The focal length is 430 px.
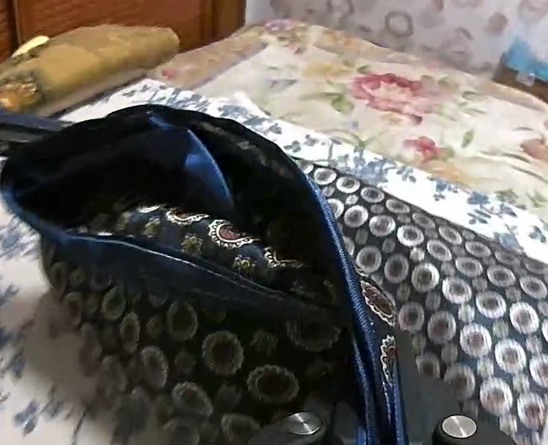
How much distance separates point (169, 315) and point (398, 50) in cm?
216.3

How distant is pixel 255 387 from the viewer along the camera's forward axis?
121 mm

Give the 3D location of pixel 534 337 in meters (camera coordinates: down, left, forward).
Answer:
(0.061, -0.132, 0.189)

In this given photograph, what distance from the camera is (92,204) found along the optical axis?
0.17 metres

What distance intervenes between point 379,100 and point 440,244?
0.94 metres

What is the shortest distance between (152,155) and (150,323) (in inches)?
2.37

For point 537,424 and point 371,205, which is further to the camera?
point 371,205

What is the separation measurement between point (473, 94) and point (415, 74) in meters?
0.20

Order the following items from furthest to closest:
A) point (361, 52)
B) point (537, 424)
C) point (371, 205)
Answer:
point (361, 52) → point (371, 205) → point (537, 424)

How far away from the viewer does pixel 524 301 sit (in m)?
0.20

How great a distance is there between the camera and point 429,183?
35.4 cm

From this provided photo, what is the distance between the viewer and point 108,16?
103.4 cm

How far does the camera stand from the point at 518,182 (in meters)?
0.82

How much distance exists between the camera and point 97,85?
0.46 meters

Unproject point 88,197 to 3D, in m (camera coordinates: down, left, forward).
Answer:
(-0.010, 0.078, 0.168)

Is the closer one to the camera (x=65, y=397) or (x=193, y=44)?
(x=65, y=397)

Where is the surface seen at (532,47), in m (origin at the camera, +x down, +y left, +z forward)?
(-0.831, -1.145, 1.621)

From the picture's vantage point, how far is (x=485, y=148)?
3.107 feet

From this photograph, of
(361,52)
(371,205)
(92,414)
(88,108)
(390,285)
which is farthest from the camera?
(361,52)

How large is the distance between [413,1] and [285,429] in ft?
7.09

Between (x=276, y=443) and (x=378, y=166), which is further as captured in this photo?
(x=378, y=166)

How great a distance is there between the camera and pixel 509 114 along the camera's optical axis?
109.6 cm

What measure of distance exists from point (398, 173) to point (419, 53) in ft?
6.15
